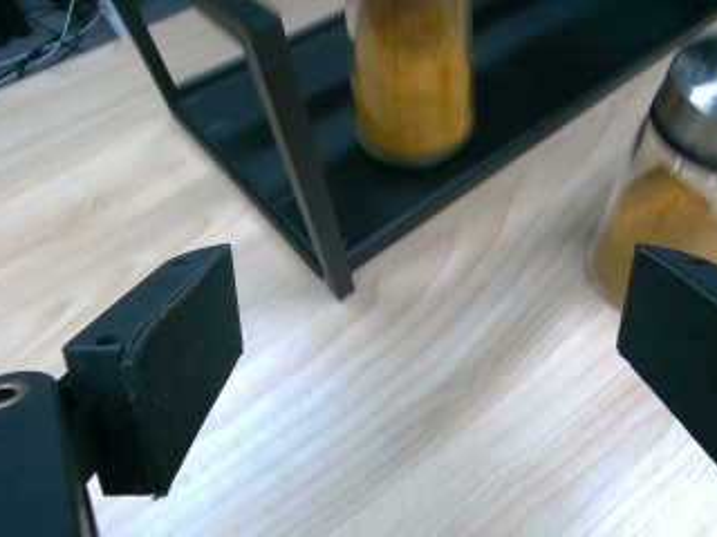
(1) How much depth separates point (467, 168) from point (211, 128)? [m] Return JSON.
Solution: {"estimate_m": 0.056}
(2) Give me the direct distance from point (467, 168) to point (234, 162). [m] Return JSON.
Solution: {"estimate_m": 0.151}
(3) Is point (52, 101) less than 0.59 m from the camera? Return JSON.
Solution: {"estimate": true}
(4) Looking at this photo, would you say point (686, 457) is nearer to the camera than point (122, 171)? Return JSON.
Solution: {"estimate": true}
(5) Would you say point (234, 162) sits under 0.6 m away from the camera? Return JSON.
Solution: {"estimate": true}
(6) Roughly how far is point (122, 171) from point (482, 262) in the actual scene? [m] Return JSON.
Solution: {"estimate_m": 0.259}
